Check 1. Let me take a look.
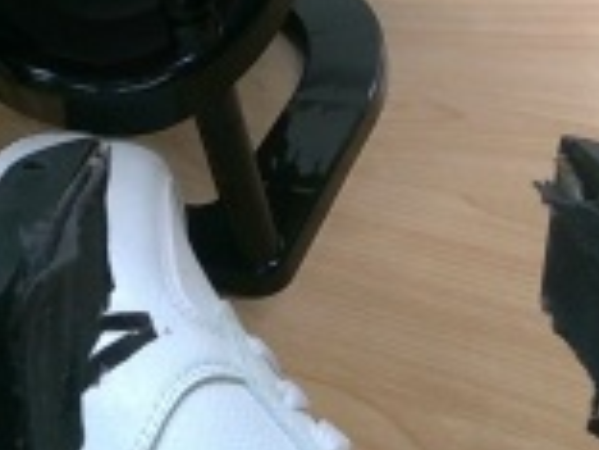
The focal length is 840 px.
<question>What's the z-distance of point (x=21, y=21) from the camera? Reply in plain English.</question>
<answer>The estimated depth of point (x=21, y=21) from the camera is 28.0 centimeters.</answer>
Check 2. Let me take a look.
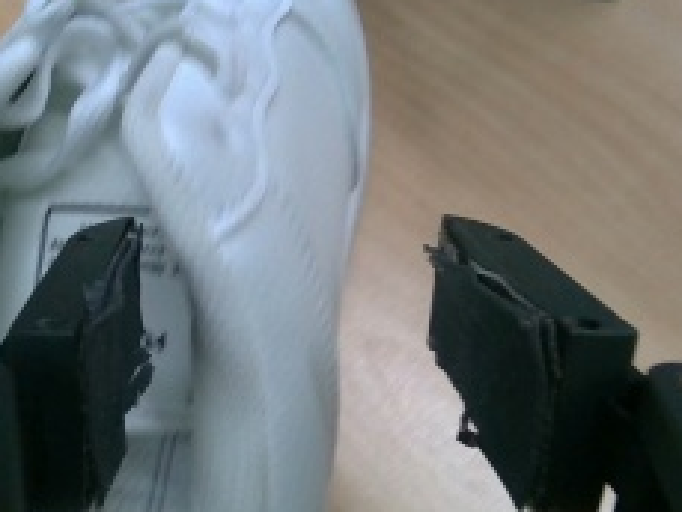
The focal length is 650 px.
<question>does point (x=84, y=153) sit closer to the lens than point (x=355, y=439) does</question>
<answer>Yes.</answer>
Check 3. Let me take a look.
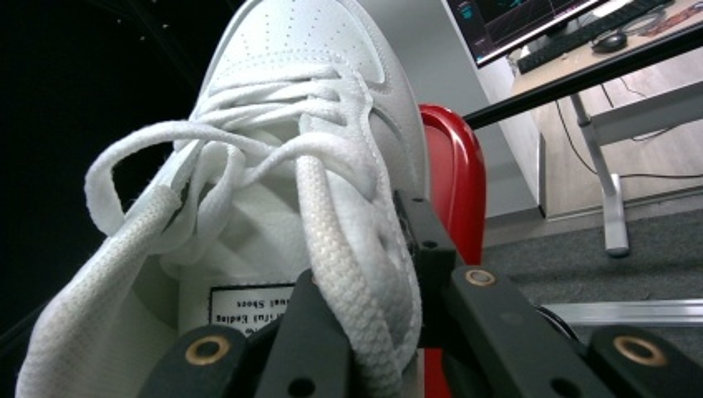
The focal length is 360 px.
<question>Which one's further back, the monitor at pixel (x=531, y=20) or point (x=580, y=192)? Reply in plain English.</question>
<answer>Comparing how far the monitor at pixel (x=531, y=20) and point (x=580, y=192) are from the camera, the farther is point (x=580, y=192).</answer>
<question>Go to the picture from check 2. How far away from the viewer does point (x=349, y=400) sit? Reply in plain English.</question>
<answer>The range from the camera to point (x=349, y=400) is 18.5 centimeters.</answer>
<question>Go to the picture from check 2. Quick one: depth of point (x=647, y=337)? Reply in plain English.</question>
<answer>The depth of point (x=647, y=337) is 20.0 centimeters.</answer>
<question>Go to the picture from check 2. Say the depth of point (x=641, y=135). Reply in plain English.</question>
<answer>Measured from the camera, point (x=641, y=135) is 23.0 centimeters away.</answer>
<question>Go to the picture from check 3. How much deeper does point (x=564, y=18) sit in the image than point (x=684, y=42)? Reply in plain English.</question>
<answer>The depth of point (x=564, y=18) exceeds that of point (x=684, y=42) by 56.9 centimeters.</answer>
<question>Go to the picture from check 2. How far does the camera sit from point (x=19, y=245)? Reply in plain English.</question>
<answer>Point (x=19, y=245) has a depth from the camera of 12.6 centimeters.</answer>
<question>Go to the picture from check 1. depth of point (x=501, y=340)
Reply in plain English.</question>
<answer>Point (x=501, y=340) is at a depth of 28.7 centimeters.</answer>
